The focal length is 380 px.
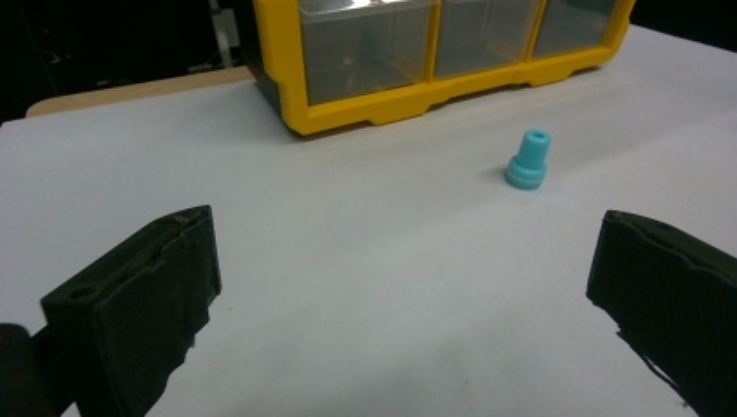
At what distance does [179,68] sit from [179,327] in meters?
1.896

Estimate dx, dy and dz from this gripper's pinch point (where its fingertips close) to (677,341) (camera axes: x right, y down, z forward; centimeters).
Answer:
(4.7, 1.7, -4.4)

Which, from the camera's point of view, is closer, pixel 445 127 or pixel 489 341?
pixel 489 341

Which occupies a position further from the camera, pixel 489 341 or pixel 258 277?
pixel 258 277

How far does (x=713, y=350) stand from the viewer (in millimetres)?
63

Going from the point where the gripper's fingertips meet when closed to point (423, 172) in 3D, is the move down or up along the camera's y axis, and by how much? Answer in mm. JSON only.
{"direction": "up", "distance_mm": 34}

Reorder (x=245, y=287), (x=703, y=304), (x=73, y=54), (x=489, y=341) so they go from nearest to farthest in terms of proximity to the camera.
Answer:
(x=703, y=304), (x=489, y=341), (x=245, y=287), (x=73, y=54)

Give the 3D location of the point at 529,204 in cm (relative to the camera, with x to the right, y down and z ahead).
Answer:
(11.0, -0.3, 25.7)

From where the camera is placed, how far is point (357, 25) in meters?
0.281

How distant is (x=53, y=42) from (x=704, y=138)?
190.2cm

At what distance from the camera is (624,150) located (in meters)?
0.311

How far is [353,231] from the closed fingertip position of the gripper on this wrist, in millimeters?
123

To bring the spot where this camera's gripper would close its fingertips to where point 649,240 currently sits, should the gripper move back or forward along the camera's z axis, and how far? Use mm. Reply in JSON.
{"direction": "back", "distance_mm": 40}

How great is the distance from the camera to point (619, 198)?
0.863ft

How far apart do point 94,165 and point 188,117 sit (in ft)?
0.293

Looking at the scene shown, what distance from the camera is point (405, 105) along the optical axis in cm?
33.4

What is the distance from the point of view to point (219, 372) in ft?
0.547

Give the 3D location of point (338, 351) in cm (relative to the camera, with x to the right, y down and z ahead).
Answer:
(-1.4, 6.6, 17.5)

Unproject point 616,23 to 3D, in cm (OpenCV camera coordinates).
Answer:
(27.2, -20.4, 41.1)

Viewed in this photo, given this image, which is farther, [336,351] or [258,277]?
[258,277]

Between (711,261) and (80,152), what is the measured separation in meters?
0.374

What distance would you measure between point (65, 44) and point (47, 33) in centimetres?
5.7

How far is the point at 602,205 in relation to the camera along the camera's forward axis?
257 millimetres

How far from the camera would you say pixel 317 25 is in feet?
0.872

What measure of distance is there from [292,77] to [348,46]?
5.2 cm

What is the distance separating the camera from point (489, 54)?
36.0 cm

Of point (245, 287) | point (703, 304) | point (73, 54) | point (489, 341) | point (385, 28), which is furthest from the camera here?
point (73, 54)
